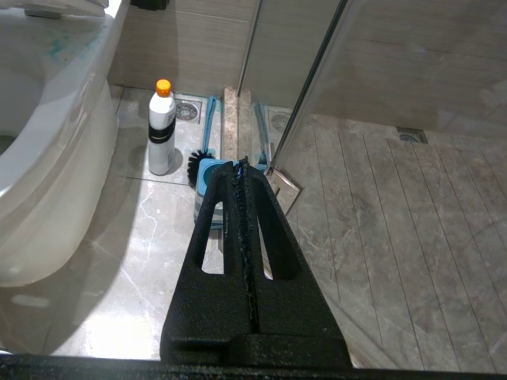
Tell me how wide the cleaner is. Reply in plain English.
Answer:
Maybe 63 mm.
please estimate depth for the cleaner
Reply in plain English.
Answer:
About 795 mm.
